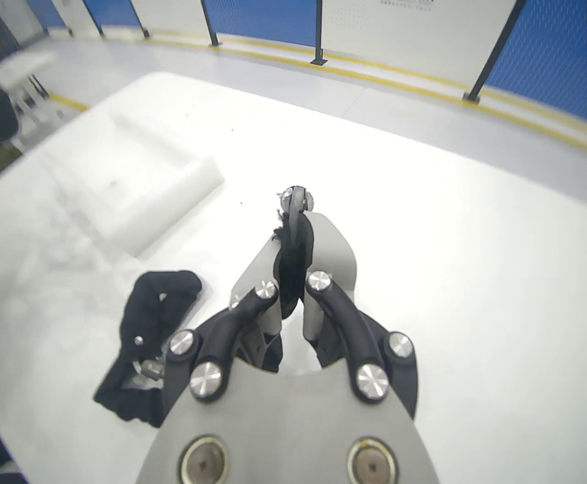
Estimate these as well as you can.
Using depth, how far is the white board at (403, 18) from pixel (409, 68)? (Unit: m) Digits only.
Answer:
0.383
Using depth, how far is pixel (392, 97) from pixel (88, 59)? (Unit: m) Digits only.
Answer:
3.988
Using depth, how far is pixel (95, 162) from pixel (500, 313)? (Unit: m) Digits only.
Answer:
0.575
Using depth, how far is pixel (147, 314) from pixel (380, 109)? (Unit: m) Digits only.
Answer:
2.014
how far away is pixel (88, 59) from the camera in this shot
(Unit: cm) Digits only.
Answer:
270.8
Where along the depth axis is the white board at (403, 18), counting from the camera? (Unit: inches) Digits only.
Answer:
63.8
